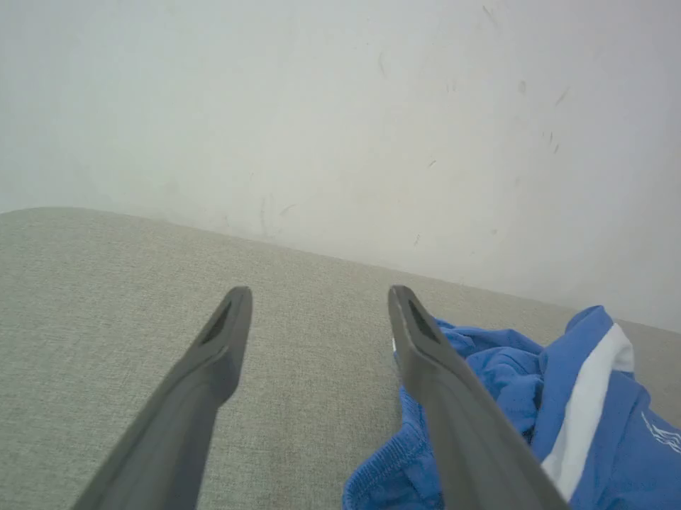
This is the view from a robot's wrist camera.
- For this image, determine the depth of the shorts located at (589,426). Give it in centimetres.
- around 18.3 cm
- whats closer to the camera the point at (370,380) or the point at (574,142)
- the point at (370,380)
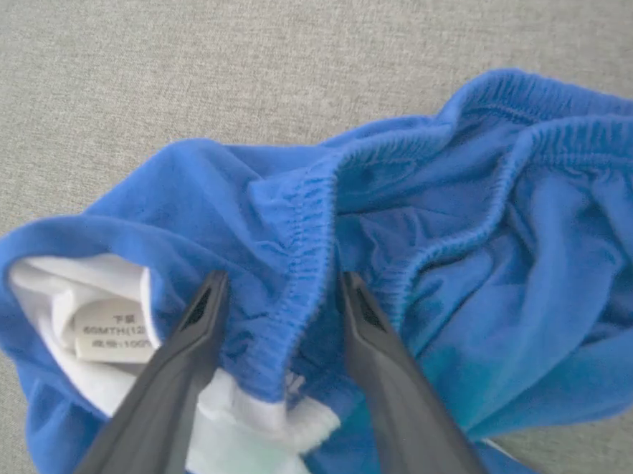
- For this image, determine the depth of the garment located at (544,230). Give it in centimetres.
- around 12.3 cm
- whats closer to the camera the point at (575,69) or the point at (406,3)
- the point at (575,69)
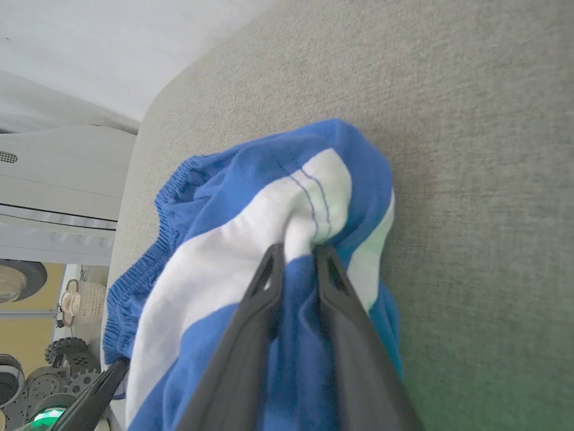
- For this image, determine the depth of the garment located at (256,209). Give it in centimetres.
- around 10.4 cm
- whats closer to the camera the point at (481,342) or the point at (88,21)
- the point at (481,342)
